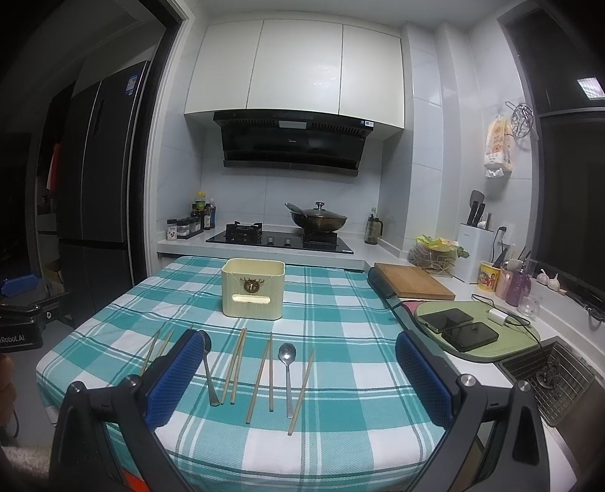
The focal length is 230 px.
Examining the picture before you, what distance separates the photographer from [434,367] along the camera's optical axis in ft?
0.253

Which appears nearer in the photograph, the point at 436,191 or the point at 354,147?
the point at 436,191

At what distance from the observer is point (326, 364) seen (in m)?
0.441

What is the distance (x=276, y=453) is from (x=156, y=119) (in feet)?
4.161

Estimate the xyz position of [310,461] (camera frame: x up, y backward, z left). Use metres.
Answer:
(-0.267, -0.225, -0.015)

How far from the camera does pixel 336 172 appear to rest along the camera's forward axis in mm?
1497

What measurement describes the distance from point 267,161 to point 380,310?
3.772 feet

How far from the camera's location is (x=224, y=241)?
1151 millimetres

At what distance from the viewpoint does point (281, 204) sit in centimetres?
156.0

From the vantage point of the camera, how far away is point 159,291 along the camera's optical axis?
25.91 inches

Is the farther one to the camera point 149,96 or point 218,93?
point 218,93

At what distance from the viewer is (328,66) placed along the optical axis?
959mm

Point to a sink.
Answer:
(548, 374)

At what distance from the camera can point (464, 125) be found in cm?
78.2

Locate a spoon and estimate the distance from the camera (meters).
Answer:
[287, 356], 0.440 meters

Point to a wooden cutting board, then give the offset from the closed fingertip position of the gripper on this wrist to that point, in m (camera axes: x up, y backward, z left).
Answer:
(414, 285), offset (-0.041, -0.564, -0.377)

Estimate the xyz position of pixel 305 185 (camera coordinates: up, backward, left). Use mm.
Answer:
(519, -1524, -47)

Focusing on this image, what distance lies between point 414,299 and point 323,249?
59.8cm

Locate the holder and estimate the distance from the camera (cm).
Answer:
(252, 287), 56.3 cm

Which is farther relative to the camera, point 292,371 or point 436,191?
point 436,191

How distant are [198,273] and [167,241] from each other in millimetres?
383
